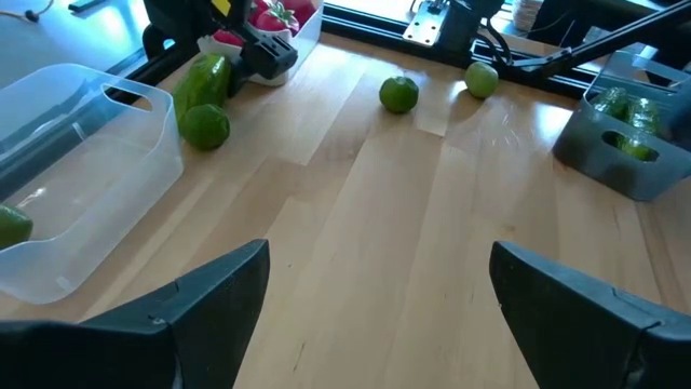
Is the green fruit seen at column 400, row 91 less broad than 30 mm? No
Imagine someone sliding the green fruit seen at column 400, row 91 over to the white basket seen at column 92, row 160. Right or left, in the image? Left
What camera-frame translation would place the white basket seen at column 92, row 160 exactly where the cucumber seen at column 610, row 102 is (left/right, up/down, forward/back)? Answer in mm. Right 631 mm, up 91 mm, forward 103 mm
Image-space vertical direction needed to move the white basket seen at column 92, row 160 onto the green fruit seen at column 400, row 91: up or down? Up
